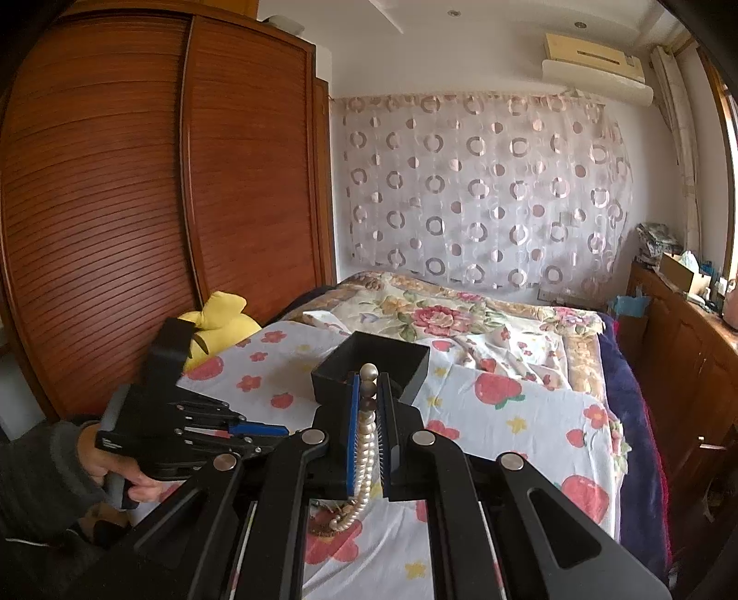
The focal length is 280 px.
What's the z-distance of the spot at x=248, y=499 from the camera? The camera is 0.060m from the spot at x=248, y=499.
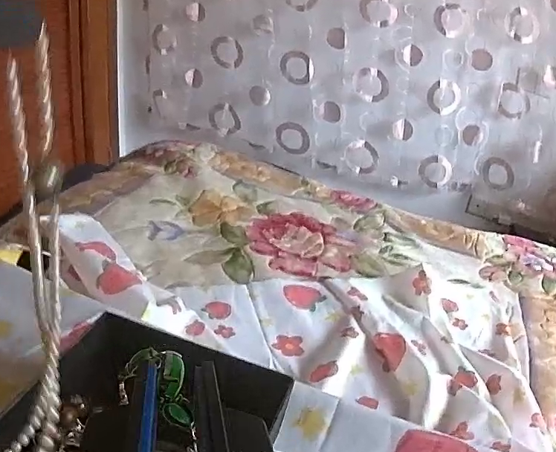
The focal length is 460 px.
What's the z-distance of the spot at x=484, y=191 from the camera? The camera is 1.888m from the spot at x=484, y=191.
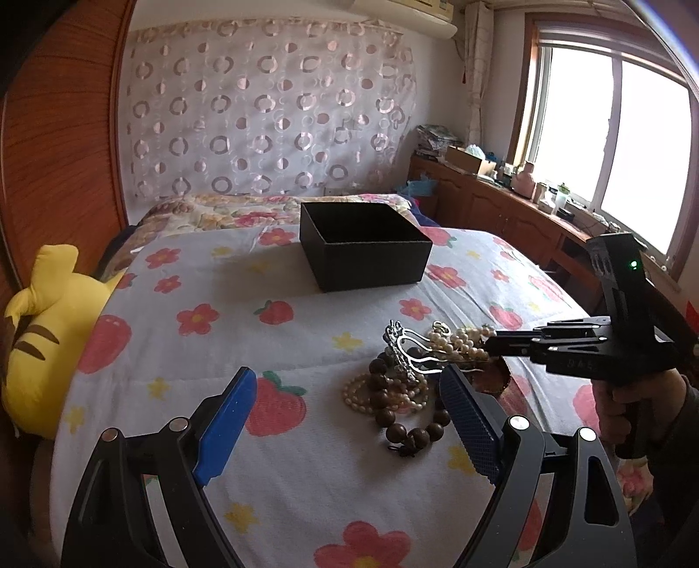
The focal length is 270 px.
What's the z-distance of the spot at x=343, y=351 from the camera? The camera is 0.224m from the spot at x=343, y=351.
